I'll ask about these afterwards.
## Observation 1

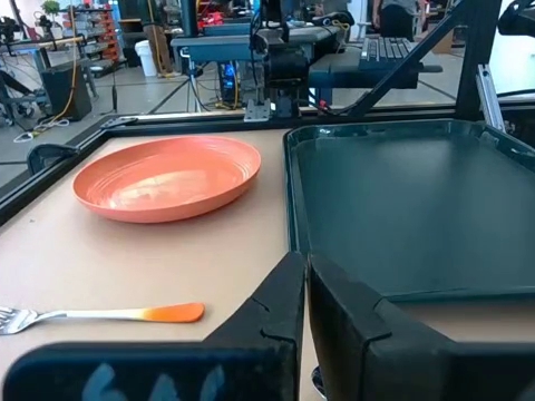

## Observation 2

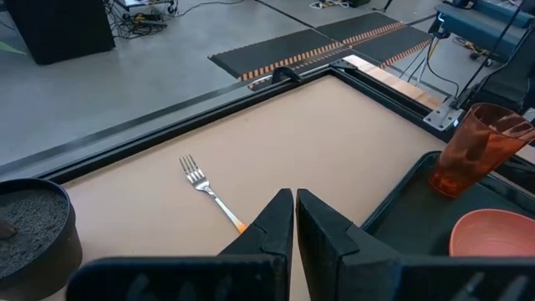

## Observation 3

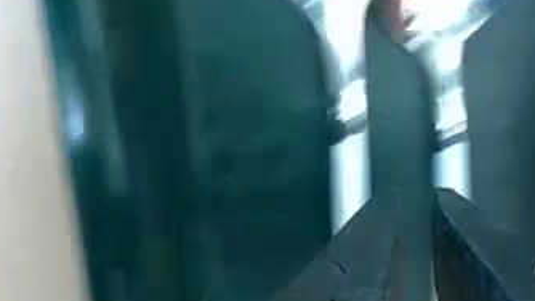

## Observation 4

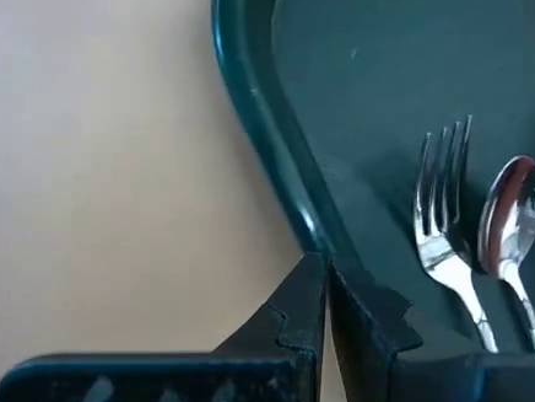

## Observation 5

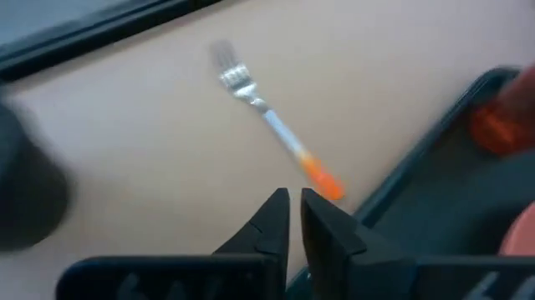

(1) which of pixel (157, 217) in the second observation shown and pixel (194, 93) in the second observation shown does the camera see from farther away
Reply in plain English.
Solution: Pixel (194, 93) in the second observation shown lies farther out.
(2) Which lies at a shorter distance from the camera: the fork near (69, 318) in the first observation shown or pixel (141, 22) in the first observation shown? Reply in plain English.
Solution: Should be the fork near (69, 318) in the first observation shown.
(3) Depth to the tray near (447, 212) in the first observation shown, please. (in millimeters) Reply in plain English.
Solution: About 403 mm from the camera.
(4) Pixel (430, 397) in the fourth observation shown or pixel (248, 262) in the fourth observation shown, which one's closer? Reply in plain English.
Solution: Pixel (430, 397) in the fourth observation shown is nearer.
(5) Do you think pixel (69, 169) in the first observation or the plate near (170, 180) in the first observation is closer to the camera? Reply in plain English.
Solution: The closer one is the plate near (170, 180) in the first observation.
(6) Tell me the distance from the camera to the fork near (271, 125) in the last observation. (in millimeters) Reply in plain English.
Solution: That's 305 mm.
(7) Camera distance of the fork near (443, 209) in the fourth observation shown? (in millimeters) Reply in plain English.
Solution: Its depth is about 159 mm.
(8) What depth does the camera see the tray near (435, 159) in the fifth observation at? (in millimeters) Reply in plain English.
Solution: The camera is 307 mm from the tray near (435, 159) in the fifth observation.
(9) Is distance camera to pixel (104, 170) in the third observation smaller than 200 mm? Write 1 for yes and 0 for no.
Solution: 1
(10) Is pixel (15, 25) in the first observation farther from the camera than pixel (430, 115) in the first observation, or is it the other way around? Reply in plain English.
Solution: The farther one is pixel (15, 25) in the first observation.
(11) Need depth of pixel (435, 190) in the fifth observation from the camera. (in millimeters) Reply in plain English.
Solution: About 290 mm.
